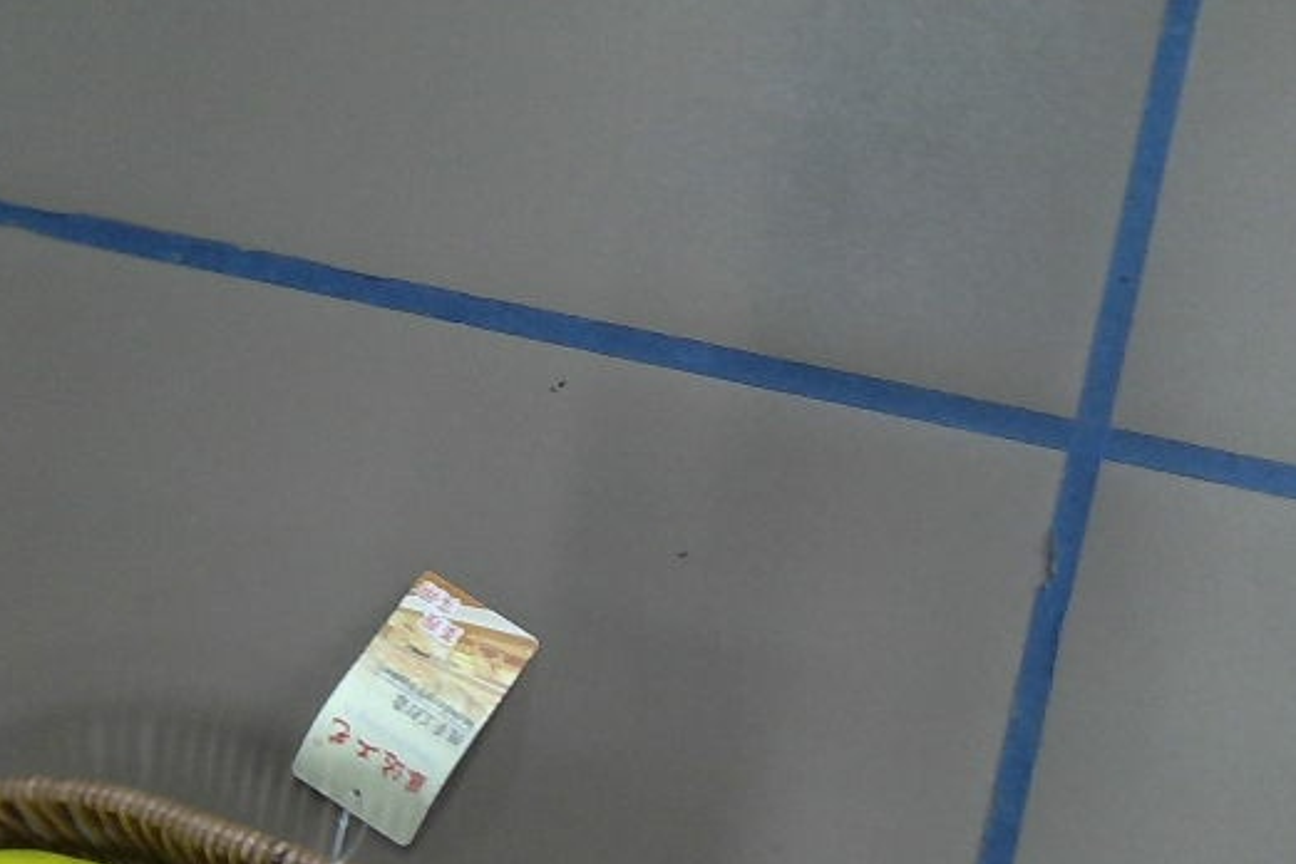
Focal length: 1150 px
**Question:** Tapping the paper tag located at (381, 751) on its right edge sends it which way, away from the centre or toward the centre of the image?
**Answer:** away from the centre

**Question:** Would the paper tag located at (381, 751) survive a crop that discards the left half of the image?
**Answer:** no

